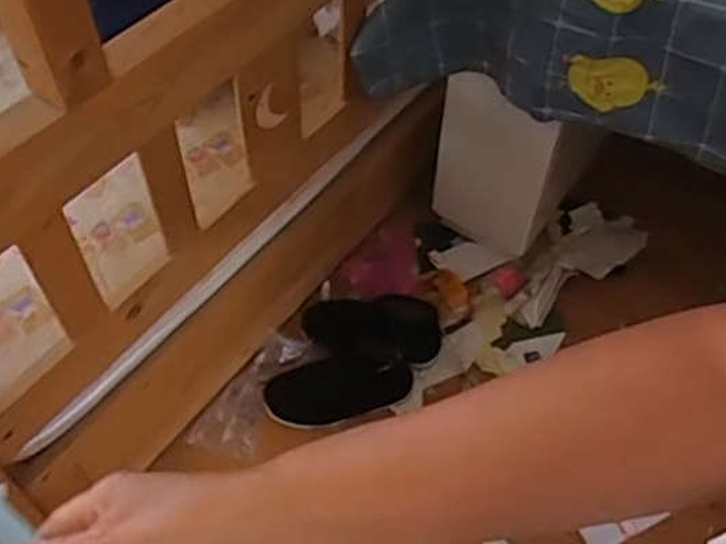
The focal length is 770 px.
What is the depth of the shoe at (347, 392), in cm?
144.4
